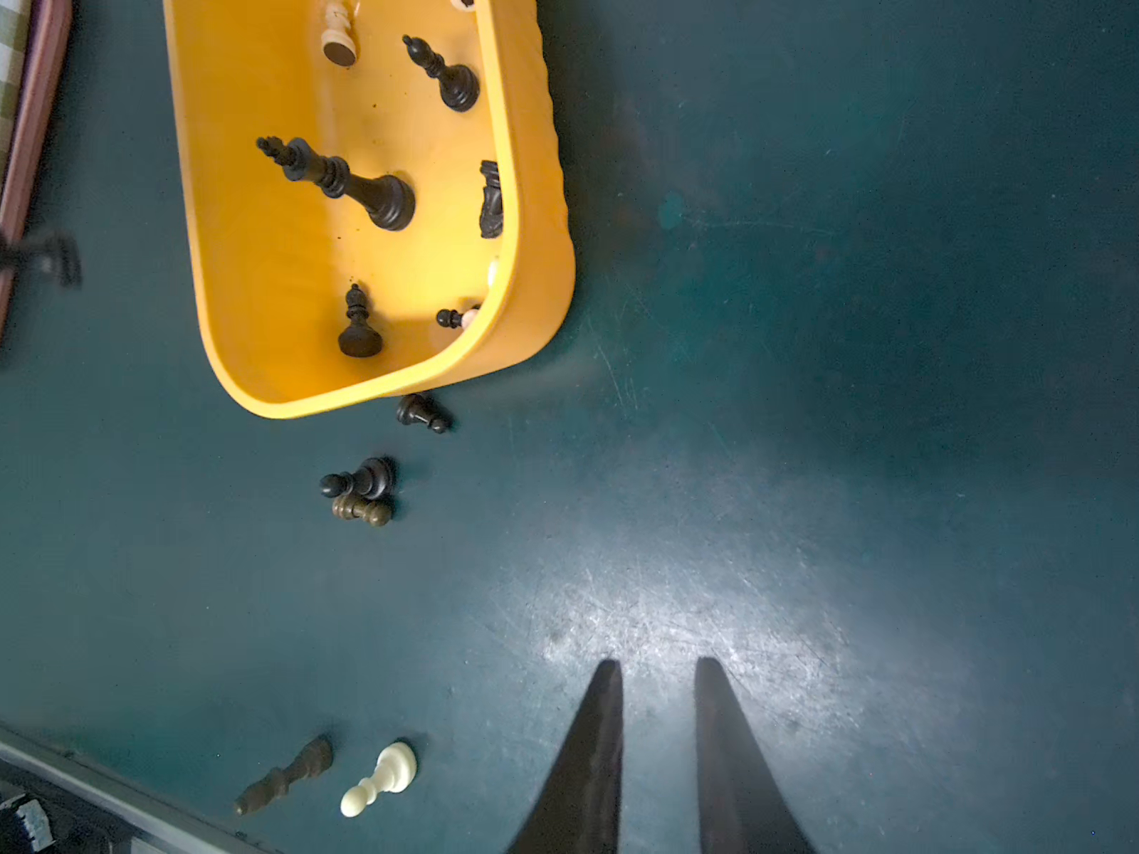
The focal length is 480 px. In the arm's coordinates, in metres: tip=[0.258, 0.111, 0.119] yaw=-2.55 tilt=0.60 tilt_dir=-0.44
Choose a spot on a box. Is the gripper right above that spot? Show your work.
Box: at (245, 221)
Spot straight below the gripper: (732, 561)
Offset right in the image ≈ -0.223 m
Offset up in the image ≈ 0.143 m
Image right, in the arm's axes = (cos(yaw), sin(yaw)) = (cos(-2.55), sin(-2.55)) = (-0.830, -0.558)
Image up, in the arm's axes = (-sin(yaw), cos(yaw)) = (0.558, -0.830)
Move = offset right × image right + offset up × image up = -0.223 × (-0.830, -0.558) + 0.143 × (0.558, -0.830) = (0.265, 0.006) m
Goal = tip + move = (0.258, 0.111) + (0.265, 0.006) = (0.523, 0.117) m
Distance to move = √(0.265² + 0.006²) = 0.265 m
Lined up (within 0.02 m)? 0.265 ≥ 0.02, so no
